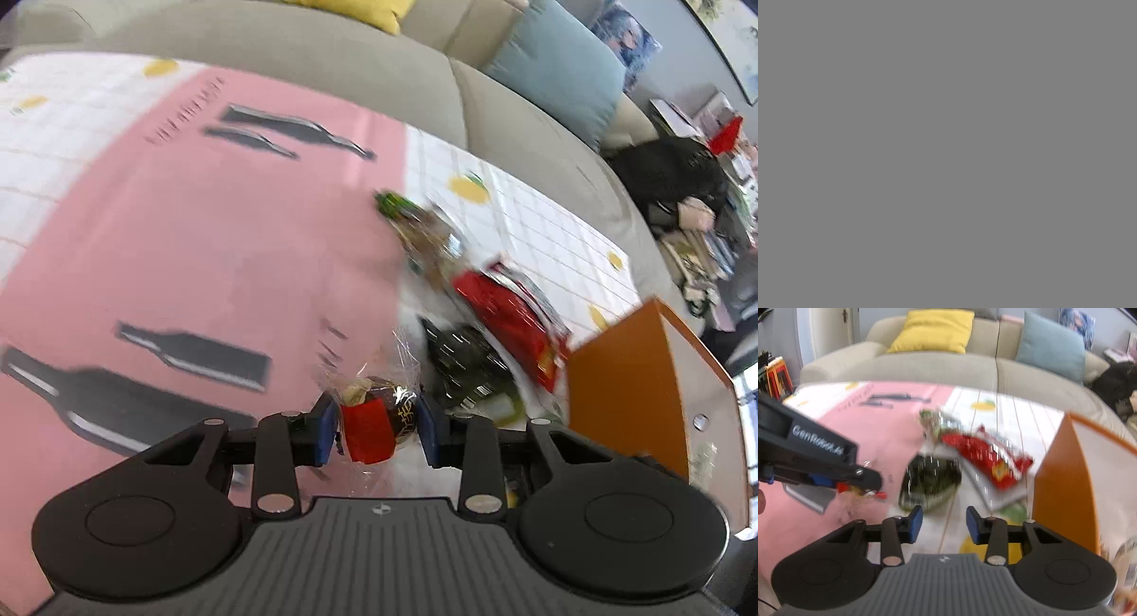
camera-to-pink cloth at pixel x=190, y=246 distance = 21.5 cm.
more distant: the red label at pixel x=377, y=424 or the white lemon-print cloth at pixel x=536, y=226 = The white lemon-print cloth.
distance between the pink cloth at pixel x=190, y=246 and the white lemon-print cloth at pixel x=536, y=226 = 40.8 cm.
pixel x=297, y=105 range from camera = 35.7 cm.
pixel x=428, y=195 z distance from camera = 35.5 cm.
